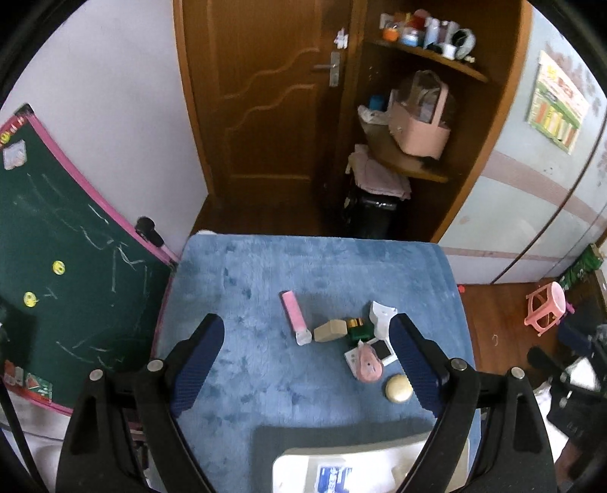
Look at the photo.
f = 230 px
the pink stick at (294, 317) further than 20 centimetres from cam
Yes.
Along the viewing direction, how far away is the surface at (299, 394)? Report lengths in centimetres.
33.7 centimetres.
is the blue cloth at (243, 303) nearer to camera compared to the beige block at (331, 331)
No.
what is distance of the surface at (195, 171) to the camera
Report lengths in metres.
1.226 metres.
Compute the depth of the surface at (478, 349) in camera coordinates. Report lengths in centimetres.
96.0 centimetres.
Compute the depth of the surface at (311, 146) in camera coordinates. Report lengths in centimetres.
121.8 centimetres.
